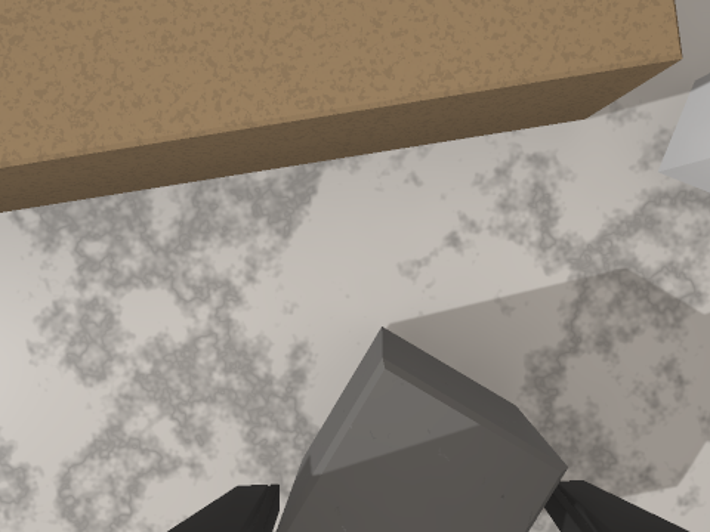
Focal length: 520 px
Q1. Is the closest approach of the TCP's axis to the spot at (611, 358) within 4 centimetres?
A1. Nope

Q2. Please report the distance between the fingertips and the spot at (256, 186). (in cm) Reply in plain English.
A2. Measured at the fingertips, my distance to the spot at (256, 186) is 8.5 centimetres.

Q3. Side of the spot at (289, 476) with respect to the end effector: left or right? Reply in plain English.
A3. To center on the spot at (289, 476), the arm must translate left.

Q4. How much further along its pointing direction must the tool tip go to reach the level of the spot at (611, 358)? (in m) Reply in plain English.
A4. The along-axis distance from the fingertips to the spot at (611, 358) works out to 0.019 metres.

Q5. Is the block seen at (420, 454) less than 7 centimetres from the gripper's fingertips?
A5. Yep

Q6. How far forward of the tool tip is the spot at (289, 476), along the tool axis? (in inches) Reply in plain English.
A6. Along the gripper's pointing direction, the spot at (289, 476) lies ahead of the fingertips by 0.8 inches.

